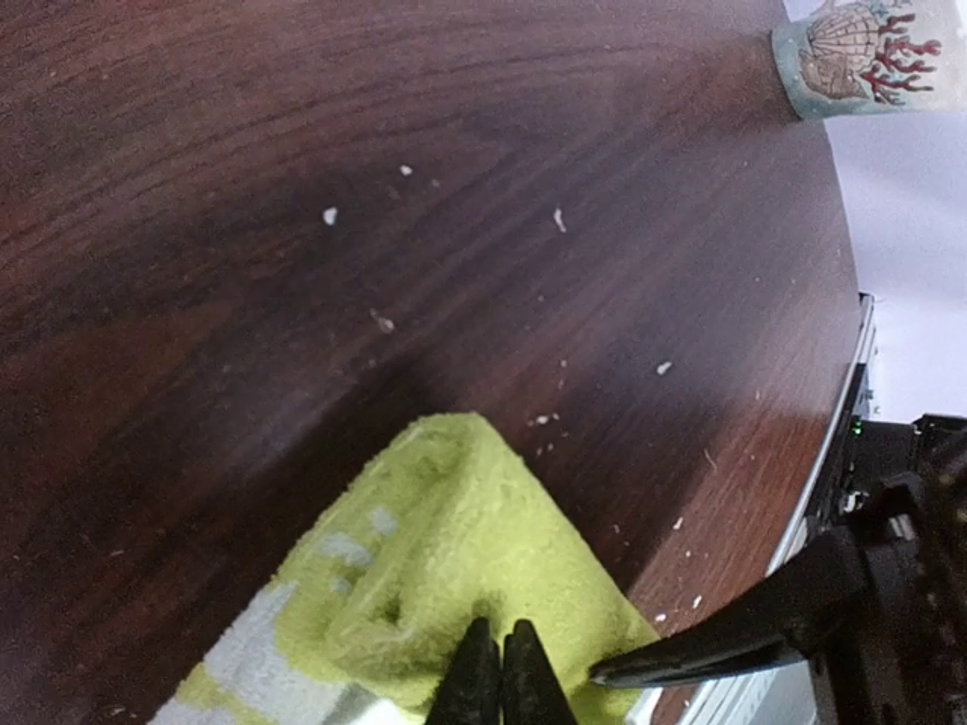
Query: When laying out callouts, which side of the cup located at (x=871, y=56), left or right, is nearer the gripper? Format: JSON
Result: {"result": "left"}
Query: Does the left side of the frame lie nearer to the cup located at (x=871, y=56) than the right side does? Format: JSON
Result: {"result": "no"}
